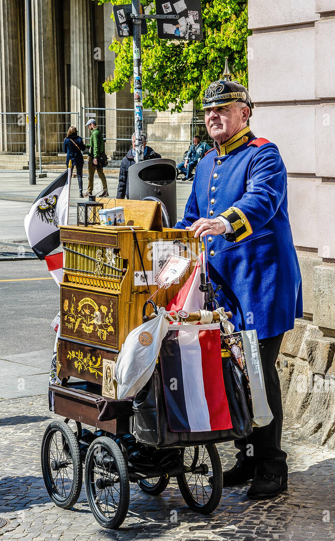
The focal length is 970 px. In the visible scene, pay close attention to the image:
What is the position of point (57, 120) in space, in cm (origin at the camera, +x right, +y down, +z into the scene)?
(-414, -566, 3678)

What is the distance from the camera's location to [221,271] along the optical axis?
4.96 m

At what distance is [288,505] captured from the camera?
4813mm

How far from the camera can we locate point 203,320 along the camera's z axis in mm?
4381

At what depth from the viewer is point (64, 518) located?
4.72 m

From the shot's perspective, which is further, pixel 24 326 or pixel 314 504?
pixel 24 326

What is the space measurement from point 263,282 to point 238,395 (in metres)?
0.71

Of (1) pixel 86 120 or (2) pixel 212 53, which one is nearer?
(2) pixel 212 53

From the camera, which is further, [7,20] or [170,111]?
[7,20]

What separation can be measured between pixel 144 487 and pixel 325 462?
3.61ft

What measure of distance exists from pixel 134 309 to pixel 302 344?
2.07 metres

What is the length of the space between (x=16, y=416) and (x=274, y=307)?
242 centimetres

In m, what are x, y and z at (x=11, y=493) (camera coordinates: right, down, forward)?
(-0.81, 1.16, 5.06)

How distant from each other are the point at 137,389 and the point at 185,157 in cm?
2602

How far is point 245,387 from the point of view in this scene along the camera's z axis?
14.6 feet

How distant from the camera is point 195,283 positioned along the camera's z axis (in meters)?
4.50

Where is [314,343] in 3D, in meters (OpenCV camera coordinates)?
(0.92, 0.46, 6.11)

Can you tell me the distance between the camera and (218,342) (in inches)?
171

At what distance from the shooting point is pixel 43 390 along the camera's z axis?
7228 millimetres

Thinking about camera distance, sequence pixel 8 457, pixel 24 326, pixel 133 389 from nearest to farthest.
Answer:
pixel 133 389 < pixel 8 457 < pixel 24 326

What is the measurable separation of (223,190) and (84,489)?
5.73 feet

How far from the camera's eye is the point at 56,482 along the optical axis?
16.8ft

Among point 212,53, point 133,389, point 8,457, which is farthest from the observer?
point 212,53
